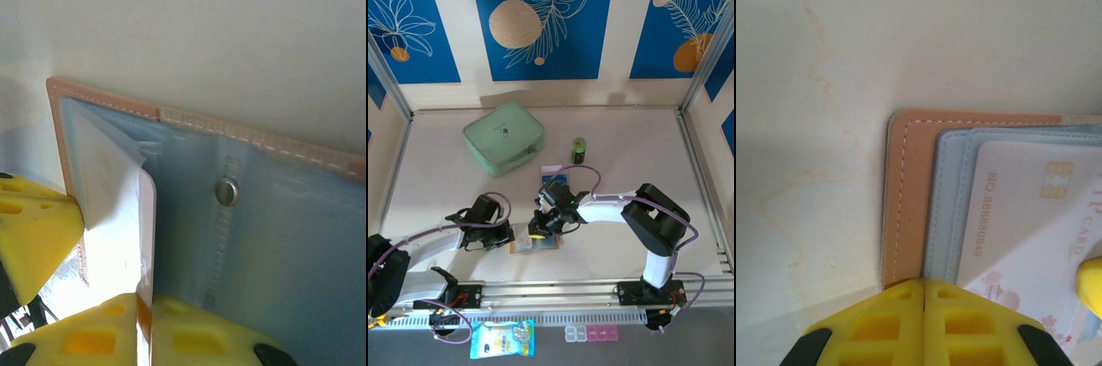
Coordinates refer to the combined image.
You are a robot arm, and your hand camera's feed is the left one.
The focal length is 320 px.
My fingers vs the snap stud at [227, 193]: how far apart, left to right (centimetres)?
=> 2.0 cm right
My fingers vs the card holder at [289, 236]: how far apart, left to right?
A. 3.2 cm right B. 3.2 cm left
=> A.
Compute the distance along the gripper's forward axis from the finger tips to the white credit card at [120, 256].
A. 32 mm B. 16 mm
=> A.
